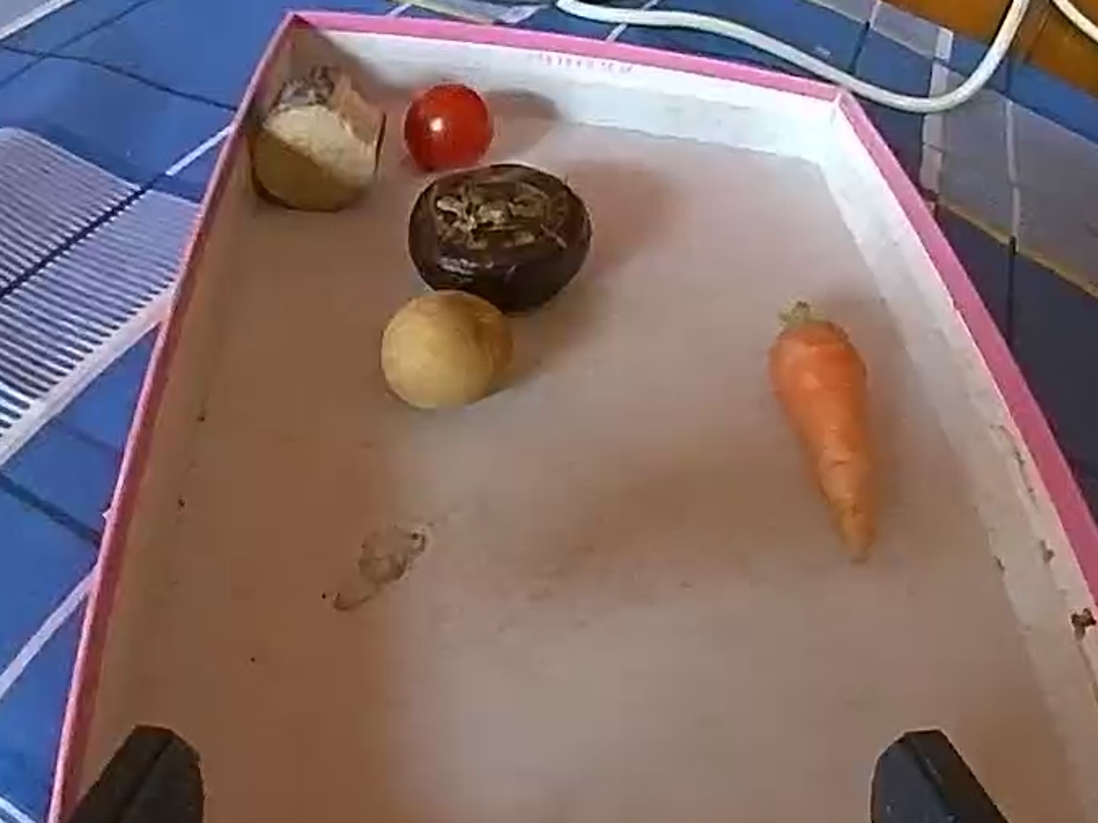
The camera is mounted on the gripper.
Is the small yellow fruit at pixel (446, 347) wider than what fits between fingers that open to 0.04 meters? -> Nope
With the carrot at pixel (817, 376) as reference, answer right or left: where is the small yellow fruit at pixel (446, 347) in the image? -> Left
